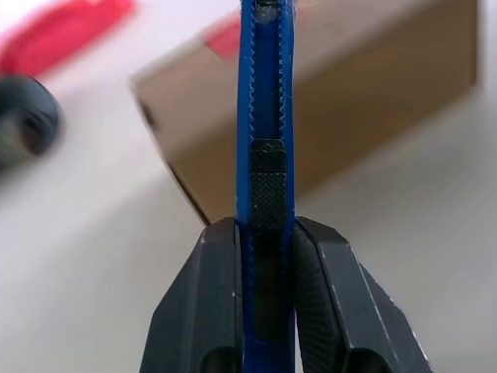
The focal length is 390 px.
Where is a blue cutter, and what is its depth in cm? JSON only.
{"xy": [263, 117], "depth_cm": 9.5}
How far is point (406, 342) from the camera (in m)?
0.06
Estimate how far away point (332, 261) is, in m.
0.07
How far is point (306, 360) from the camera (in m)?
0.07
